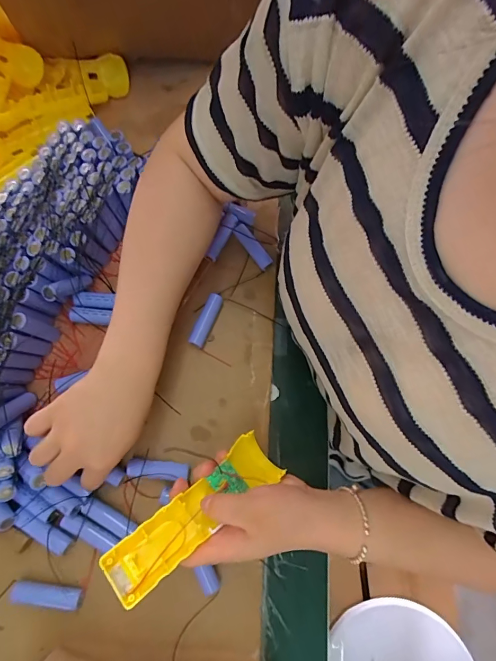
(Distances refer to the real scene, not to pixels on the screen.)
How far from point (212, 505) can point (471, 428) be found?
7.81 inches

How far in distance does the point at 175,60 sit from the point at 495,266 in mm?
596

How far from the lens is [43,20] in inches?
19.69

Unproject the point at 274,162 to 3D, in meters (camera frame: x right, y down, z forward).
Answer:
(0.022, -0.141, 0.319)

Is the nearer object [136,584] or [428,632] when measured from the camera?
[136,584]

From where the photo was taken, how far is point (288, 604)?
15.31 inches

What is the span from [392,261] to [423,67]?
0.100 m

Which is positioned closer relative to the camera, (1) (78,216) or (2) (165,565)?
(2) (165,565)

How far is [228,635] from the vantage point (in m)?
0.380

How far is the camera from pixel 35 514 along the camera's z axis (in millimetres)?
382

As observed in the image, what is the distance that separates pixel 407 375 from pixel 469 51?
17.5cm

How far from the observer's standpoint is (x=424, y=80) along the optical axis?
197 mm

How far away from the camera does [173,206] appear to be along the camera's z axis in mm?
370

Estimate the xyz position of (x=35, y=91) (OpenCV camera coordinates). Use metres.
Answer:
(-0.288, -0.324, 0.517)

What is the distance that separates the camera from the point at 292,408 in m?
0.454

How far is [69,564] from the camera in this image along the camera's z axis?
15.56 inches

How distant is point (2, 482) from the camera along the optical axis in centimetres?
36.5

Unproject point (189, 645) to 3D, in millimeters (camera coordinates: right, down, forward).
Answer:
(-57, 312, 376)

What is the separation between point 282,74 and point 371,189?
102 mm

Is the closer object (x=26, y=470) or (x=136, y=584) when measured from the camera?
(x=136, y=584)

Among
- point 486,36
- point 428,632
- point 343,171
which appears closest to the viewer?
point 486,36

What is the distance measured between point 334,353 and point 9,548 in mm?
392

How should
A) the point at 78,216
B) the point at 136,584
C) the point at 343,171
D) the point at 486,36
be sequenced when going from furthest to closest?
the point at 78,216
the point at 136,584
the point at 343,171
the point at 486,36
